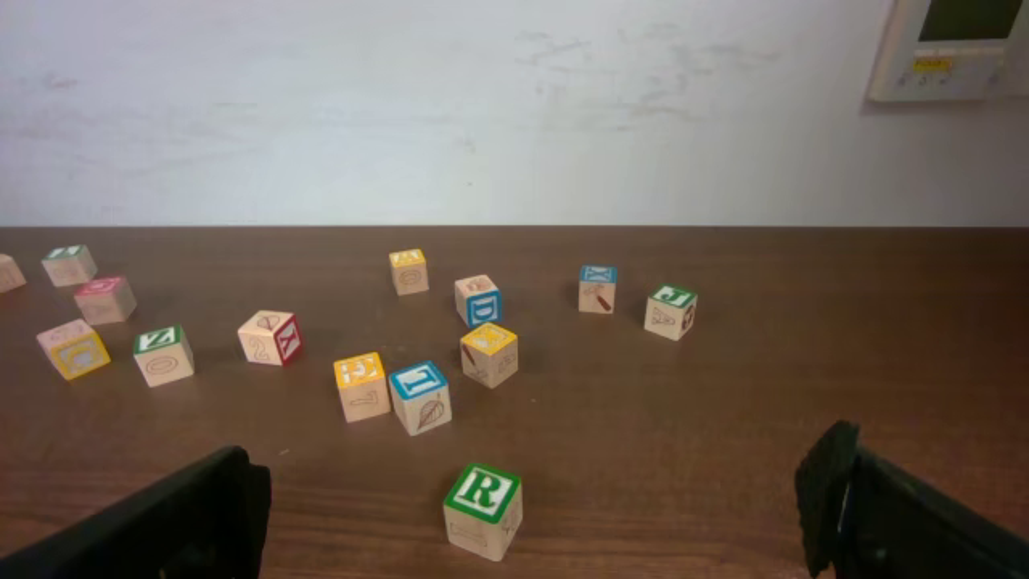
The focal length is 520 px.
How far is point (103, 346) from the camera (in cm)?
40.8
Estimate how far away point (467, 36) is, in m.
0.527
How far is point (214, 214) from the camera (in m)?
0.644
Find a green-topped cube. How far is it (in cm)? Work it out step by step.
Location: (484, 499)
Edge pixels: (466, 549), (499, 471)
Size in pixels = sqrt((499 - 466)^2 + (549 - 471)^2) = 85 px
True size ≈ 4.1 cm
Distance from the camera = focal length * true size / size in pixels = 520 * 4.1 / 85 = 25.1 cm
